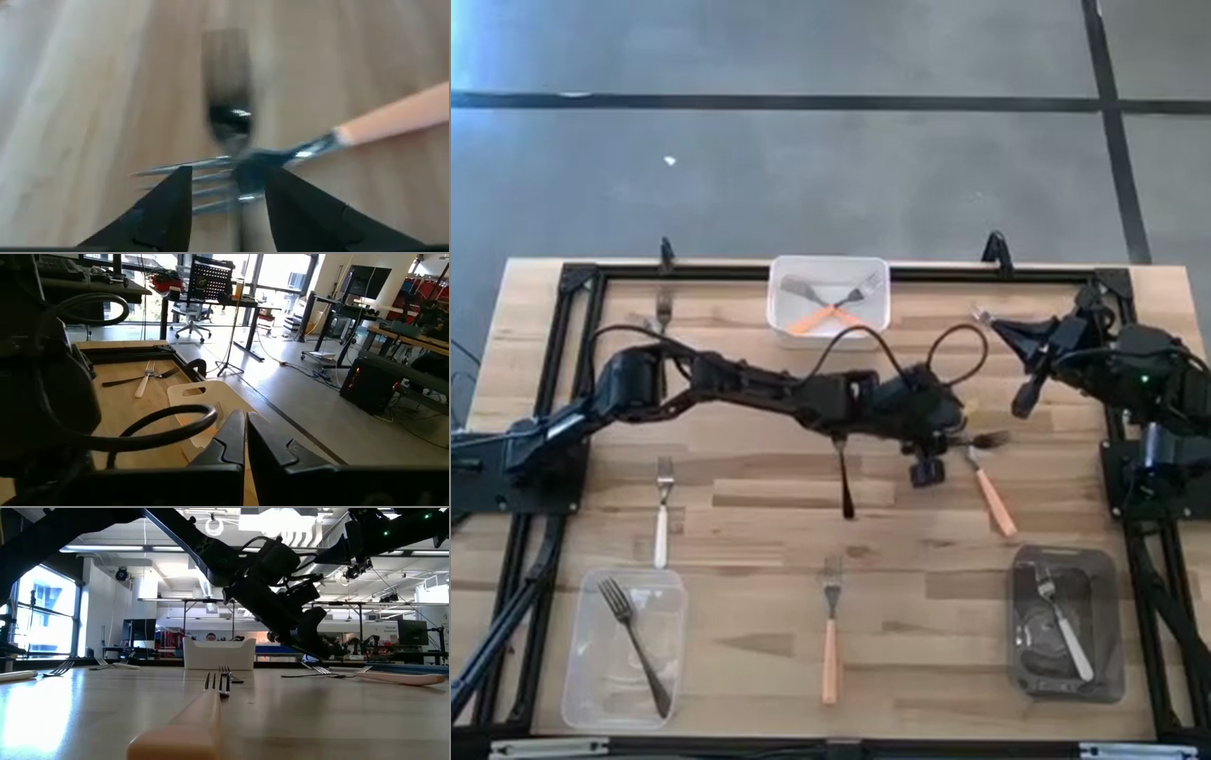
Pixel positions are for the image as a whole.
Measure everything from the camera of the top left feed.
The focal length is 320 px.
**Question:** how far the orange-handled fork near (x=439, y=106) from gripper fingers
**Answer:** 4 in.

